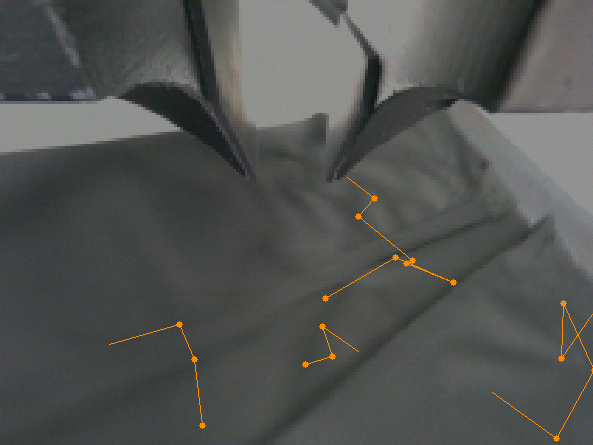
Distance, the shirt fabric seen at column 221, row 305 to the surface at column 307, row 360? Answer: I get 4 centimeters.
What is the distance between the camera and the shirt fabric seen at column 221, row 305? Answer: I'd say 13 centimeters.
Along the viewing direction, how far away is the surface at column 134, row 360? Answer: It's 11 centimeters away.
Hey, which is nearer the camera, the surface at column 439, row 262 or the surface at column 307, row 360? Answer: The surface at column 307, row 360 is in front.
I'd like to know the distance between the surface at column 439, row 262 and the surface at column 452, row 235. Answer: My estimate is 3 centimeters.
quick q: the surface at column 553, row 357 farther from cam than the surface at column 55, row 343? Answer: Yes.
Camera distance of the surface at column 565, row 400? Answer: About 17 centimeters.
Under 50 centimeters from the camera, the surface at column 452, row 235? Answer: Yes.
